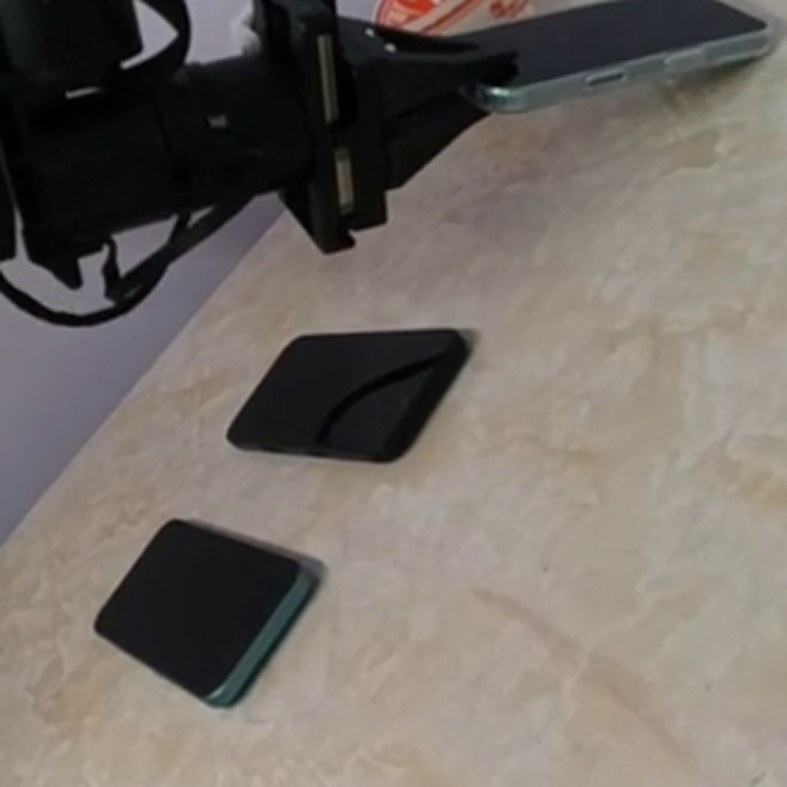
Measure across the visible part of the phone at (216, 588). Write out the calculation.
Actual span ≈ 7.0 cm
Opposite edges: (160, 673), (247, 542)
Span in pixels = √((247 − 160)² + (673 − 542)²) = 157 px
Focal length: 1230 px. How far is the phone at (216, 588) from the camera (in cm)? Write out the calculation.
Distance from the camera = focal length × actual span ÷ span in pixels = 1230 × 7.0 ÷ 157 = 54.8 cm
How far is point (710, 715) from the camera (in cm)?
33.9
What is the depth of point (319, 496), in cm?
55.1
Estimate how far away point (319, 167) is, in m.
0.467
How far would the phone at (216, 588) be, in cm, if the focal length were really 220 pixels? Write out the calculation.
Distance from the camera = focal length × actual span ÷ span in pixels = 220 × 7.0 ÷ 157 = 9.8 cm
